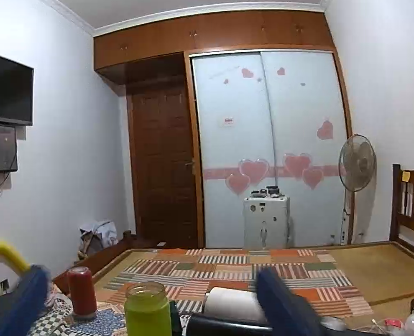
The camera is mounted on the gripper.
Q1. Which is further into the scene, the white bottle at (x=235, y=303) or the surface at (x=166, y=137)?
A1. surface at (x=166, y=137)

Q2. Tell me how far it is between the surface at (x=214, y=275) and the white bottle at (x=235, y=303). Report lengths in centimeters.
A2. 77.7

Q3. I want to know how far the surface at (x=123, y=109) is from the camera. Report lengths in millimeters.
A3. 3146

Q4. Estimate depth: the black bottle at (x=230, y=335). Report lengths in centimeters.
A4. 38.1

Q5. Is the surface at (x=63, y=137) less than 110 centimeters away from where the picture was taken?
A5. no

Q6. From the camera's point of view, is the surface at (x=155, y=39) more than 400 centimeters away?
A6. no

